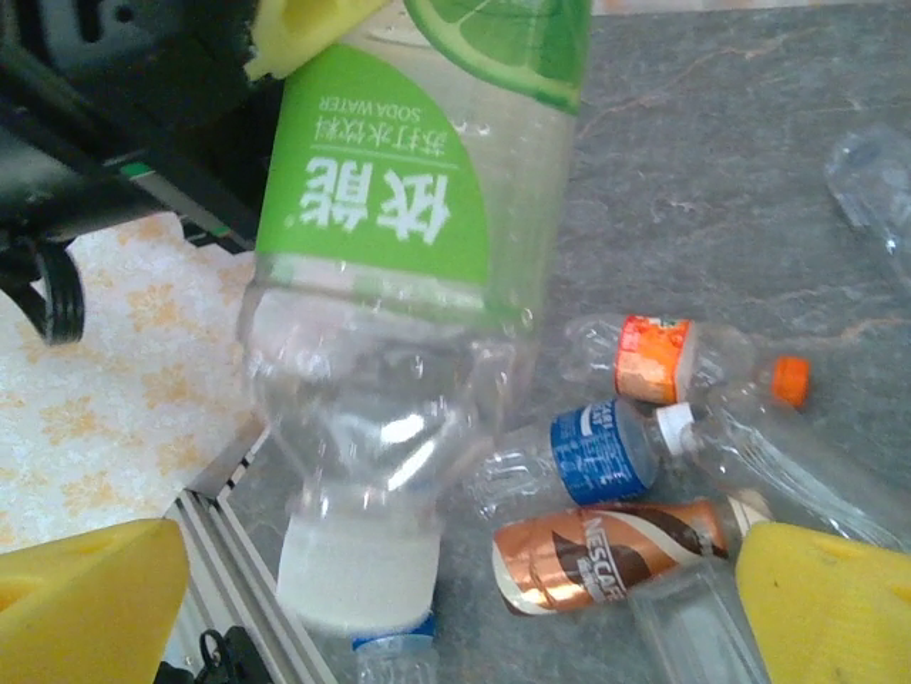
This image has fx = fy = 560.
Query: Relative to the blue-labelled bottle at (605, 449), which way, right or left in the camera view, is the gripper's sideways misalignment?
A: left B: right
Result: A
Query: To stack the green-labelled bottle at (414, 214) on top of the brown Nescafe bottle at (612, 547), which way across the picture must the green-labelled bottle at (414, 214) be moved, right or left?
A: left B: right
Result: B
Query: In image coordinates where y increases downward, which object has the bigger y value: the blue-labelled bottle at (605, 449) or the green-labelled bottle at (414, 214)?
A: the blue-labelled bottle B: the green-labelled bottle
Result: A
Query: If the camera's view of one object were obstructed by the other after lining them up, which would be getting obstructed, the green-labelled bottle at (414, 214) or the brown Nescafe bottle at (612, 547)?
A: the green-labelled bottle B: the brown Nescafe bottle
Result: B
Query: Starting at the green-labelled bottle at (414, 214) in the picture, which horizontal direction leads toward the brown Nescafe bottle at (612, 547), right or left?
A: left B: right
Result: B
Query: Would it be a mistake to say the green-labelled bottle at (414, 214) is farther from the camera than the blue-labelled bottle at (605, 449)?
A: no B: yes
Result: B
